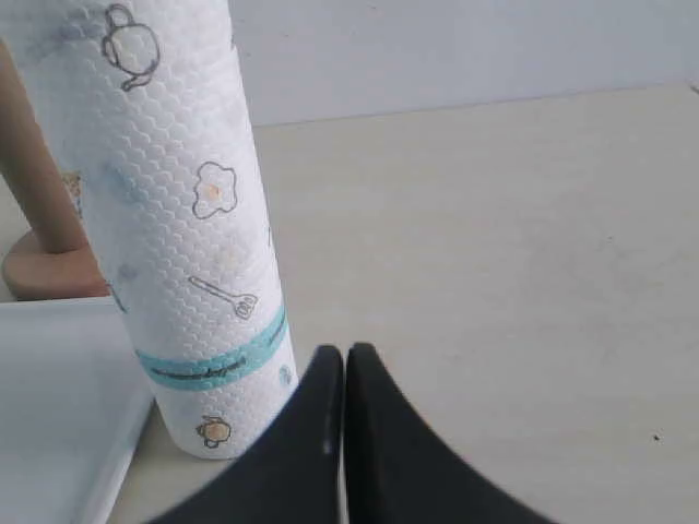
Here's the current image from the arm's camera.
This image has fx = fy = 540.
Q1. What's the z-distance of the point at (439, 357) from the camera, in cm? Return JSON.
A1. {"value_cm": 33.7}

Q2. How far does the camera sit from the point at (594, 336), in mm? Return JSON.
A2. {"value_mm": 335}

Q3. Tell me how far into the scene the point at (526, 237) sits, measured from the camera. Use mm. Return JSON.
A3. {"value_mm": 424}

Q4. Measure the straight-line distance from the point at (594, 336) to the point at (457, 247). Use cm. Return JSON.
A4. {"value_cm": 12.4}

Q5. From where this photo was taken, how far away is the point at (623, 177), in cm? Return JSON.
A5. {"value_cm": 47.6}

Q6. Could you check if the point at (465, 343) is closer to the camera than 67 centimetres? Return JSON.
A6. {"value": true}

